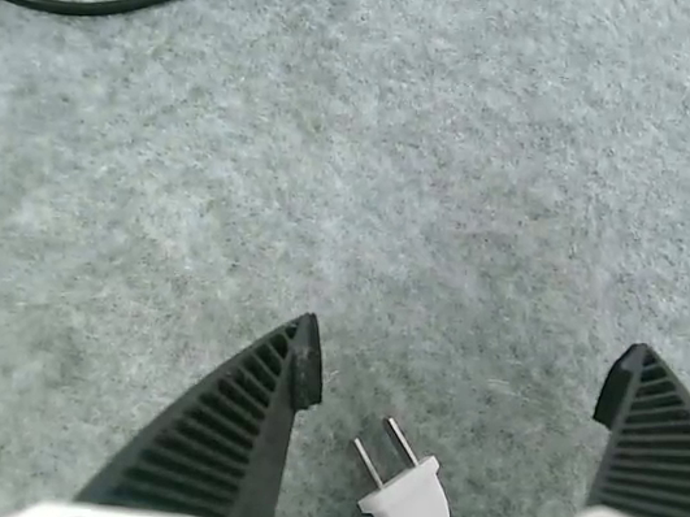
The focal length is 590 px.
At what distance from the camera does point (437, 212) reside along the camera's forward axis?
0.209 m

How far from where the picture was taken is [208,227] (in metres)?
0.186

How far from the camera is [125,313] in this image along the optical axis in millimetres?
172

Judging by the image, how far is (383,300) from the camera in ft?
0.633

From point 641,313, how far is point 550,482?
73 millimetres

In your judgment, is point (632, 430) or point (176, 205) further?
point (176, 205)

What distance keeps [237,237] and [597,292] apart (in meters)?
0.130

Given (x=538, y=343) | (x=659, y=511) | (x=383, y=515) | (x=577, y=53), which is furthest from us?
(x=577, y=53)

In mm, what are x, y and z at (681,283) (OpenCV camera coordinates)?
(129, 10, 225)

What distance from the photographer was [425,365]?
7.46 inches

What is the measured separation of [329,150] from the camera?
20.6 centimetres

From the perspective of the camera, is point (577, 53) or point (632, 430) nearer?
point (632, 430)

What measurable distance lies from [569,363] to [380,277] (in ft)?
0.236

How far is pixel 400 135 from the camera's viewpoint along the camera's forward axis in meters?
0.216

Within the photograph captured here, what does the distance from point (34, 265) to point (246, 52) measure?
0.101 m

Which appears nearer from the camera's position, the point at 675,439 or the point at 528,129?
the point at 675,439

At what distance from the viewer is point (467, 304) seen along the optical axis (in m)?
0.200

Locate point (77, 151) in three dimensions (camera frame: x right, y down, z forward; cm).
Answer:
(-8.3, -3.3, 18.4)

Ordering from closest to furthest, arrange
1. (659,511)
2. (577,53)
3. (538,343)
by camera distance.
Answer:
(659,511) < (538,343) < (577,53)

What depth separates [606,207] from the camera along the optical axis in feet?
0.750

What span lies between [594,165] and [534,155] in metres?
0.027

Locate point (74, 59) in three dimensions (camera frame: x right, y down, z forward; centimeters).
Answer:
(-8.9, -6.6, 19.4)
